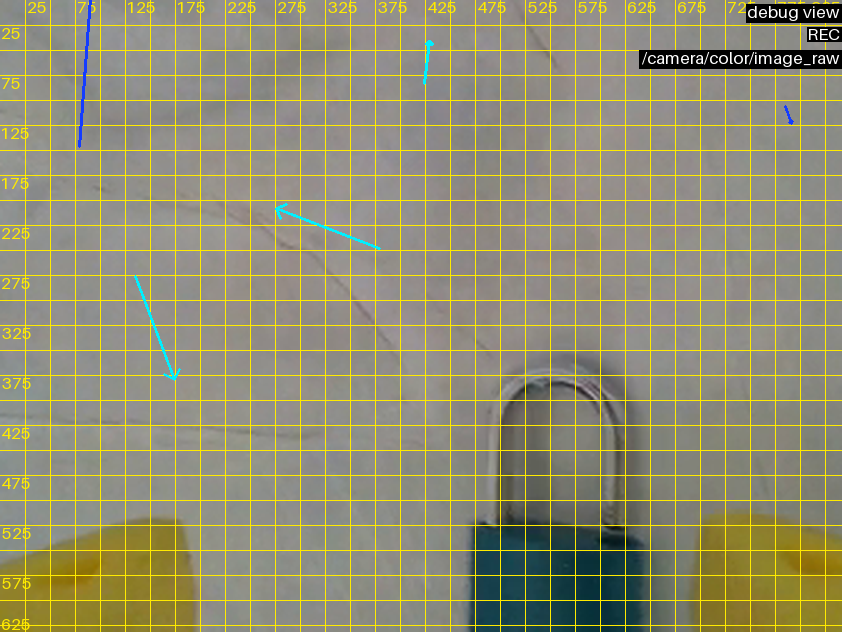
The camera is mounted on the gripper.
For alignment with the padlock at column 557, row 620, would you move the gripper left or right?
right
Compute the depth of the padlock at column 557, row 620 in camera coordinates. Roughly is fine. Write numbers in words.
five inches
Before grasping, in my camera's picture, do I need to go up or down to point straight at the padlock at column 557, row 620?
down
